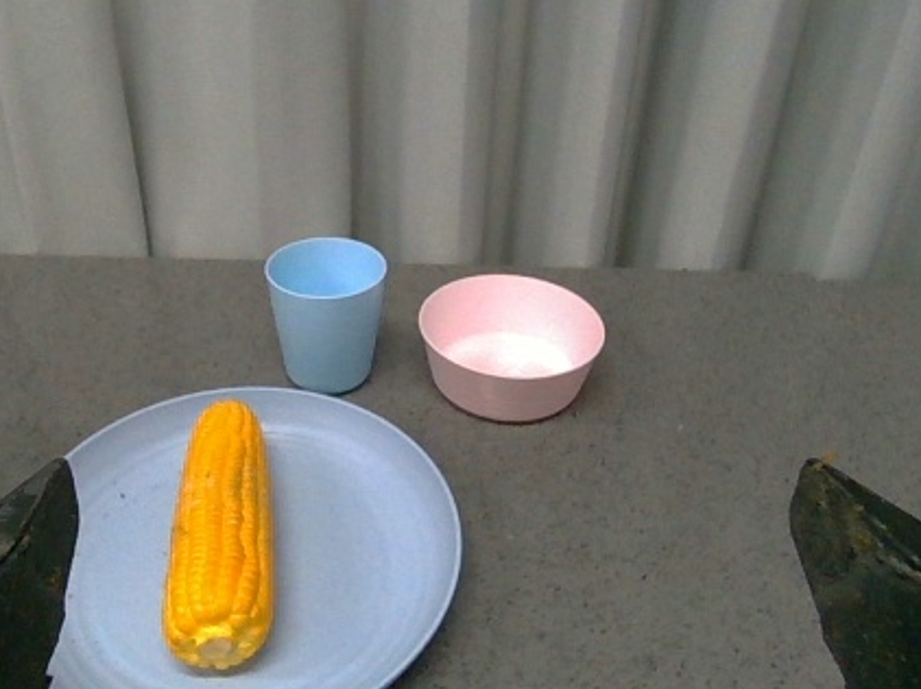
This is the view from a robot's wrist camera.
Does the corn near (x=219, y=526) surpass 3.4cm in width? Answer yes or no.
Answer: Yes
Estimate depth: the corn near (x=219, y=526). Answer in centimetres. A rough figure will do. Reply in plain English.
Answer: The camera is separated from the corn near (x=219, y=526) by 41cm.
